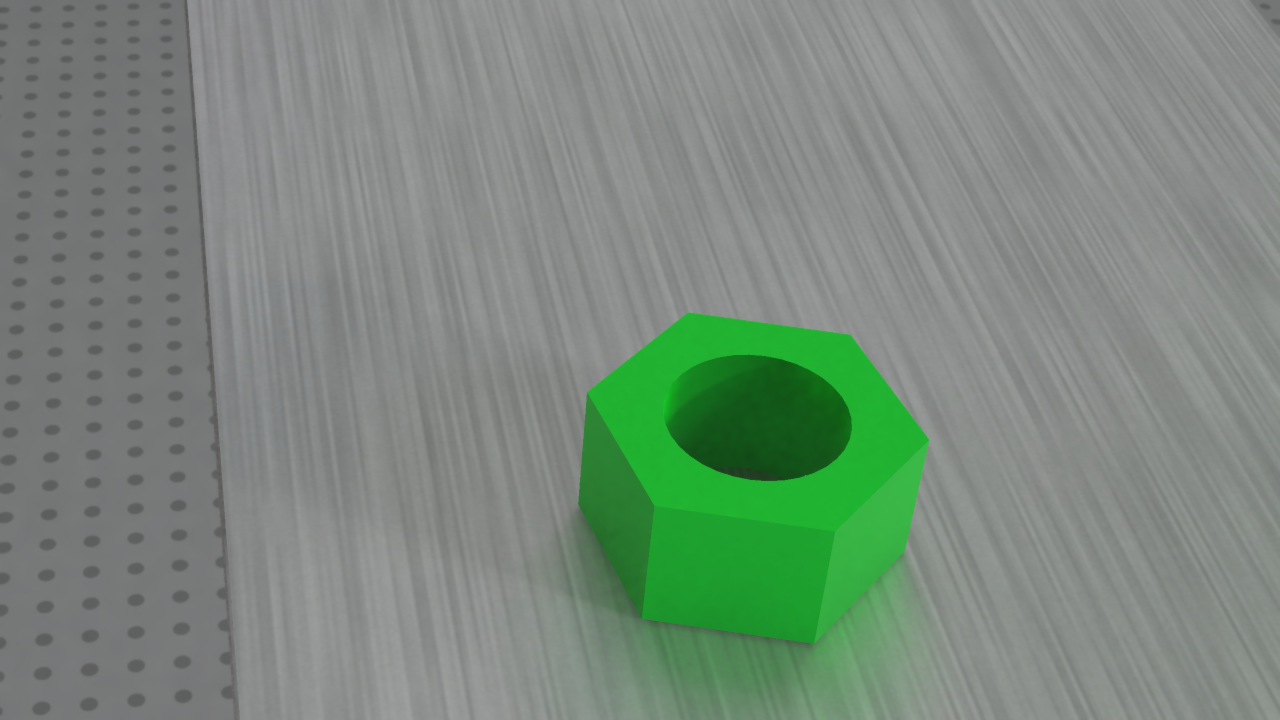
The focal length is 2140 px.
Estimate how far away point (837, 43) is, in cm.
38.6
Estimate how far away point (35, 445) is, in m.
2.156
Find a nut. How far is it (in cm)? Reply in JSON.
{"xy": [740, 528], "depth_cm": 26.2}
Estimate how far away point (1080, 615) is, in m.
0.281
